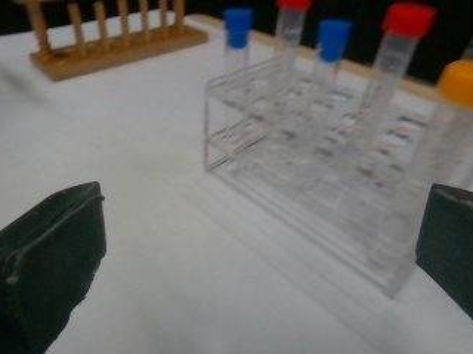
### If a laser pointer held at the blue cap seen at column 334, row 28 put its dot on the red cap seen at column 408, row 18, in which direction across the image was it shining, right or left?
Right.

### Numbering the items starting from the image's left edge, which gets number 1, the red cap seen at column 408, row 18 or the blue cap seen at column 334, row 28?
The blue cap.

